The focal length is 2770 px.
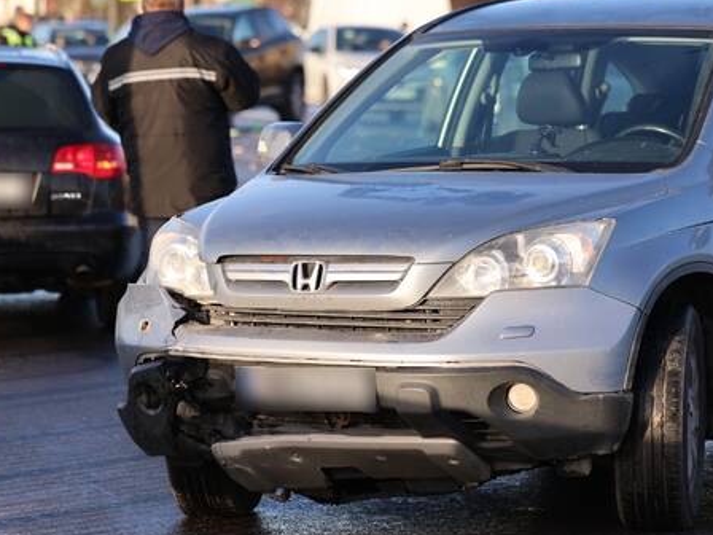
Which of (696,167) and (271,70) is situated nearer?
(696,167)

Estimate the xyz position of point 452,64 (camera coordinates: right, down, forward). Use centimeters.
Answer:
(33, -69, 938)

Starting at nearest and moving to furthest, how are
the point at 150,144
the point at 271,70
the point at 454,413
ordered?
the point at 454,413 → the point at 150,144 → the point at 271,70

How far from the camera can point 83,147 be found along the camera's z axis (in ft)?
47.4

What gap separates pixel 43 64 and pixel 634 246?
7.22 metres

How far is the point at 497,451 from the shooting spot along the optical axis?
310 inches

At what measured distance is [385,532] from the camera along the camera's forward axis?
851 centimetres

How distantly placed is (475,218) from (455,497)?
1466mm

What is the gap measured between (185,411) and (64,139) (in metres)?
6.48

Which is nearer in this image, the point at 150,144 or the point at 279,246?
the point at 279,246

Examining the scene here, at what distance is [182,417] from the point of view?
26.7 feet

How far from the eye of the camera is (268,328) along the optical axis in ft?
26.4

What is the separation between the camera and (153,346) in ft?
27.0

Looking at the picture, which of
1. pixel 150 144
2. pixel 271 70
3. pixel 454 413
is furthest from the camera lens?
pixel 271 70

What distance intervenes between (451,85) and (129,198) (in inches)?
143

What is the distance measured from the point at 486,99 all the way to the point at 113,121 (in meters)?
4.07

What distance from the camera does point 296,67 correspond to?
43.9m

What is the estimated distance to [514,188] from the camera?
8.24 metres

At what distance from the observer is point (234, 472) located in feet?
26.6

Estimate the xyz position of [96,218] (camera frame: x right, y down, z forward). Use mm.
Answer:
(-1340, -251, 14342)

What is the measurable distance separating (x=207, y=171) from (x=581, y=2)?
323 centimetres

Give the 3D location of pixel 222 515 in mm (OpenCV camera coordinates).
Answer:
(-418, 771, 8702)

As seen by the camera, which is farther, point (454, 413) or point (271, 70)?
point (271, 70)
